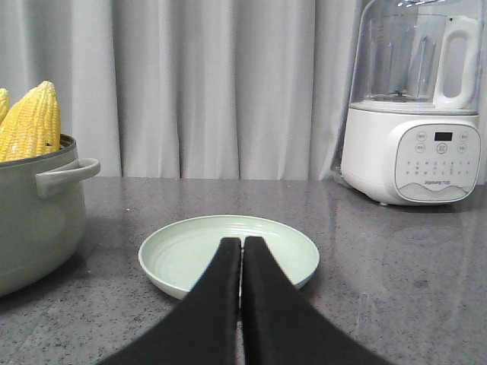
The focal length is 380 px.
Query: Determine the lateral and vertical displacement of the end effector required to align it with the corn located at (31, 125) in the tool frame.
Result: You'd move 23.1 cm to the left and 3.2 cm down.
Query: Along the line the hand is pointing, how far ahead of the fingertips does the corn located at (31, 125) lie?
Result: I'd say 30.9 cm.
